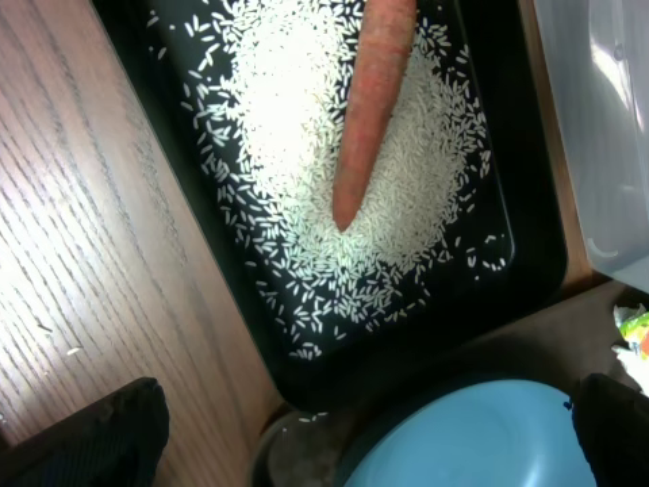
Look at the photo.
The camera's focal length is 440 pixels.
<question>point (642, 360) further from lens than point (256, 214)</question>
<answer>yes</answer>
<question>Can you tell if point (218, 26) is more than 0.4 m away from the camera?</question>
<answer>no</answer>
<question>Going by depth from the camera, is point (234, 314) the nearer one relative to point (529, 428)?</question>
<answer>yes</answer>
